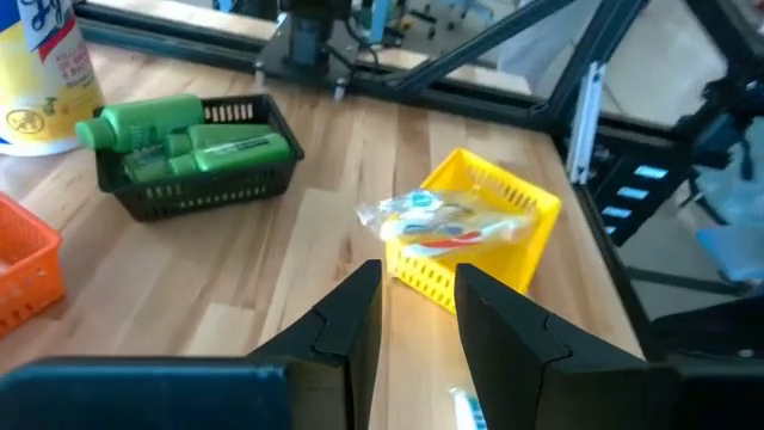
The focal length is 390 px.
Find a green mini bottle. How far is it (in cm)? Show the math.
Location: (134, 124)
Opposite edges: (136, 102), (143, 147)
Size in the image = sqrt((143 - 136)^2 + (147 - 102)^2) = 46 px
Real size: about 3.6 cm
Distance from the camera = focal length * real size / size in the image = 390 * 3.6 / 46 = 30.5 cm
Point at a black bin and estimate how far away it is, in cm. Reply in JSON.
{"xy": [162, 198], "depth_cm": 30.9}
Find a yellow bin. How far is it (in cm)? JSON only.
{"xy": [507, 260], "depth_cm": 36.5}
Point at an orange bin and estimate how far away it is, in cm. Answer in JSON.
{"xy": [30, 240], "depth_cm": 25.5}
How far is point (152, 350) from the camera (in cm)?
25.7
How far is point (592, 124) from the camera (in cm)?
48.9
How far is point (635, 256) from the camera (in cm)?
168.4
